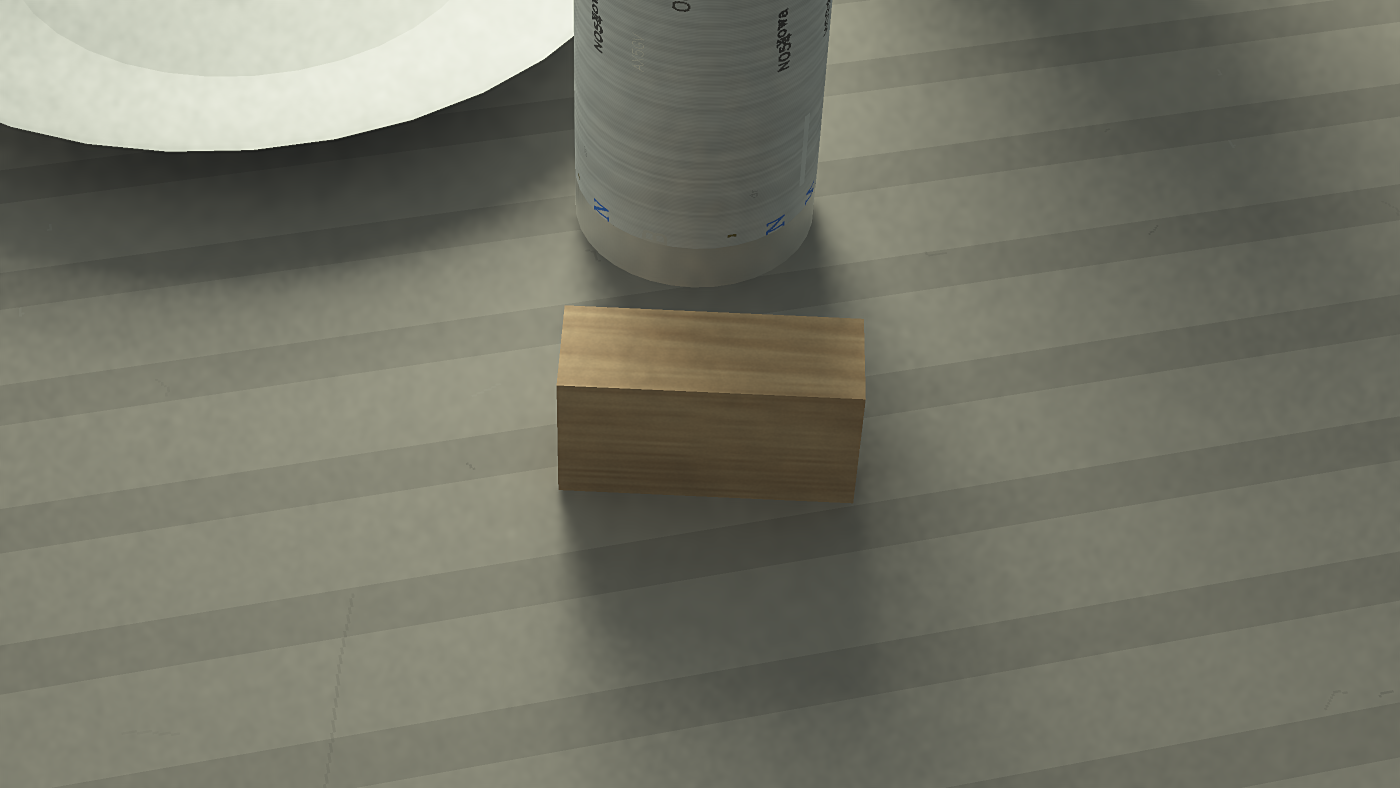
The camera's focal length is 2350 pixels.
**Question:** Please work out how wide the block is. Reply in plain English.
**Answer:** Maybe 4.8 centimeters.

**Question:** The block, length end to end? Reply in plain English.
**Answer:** 7.6 centimeters.

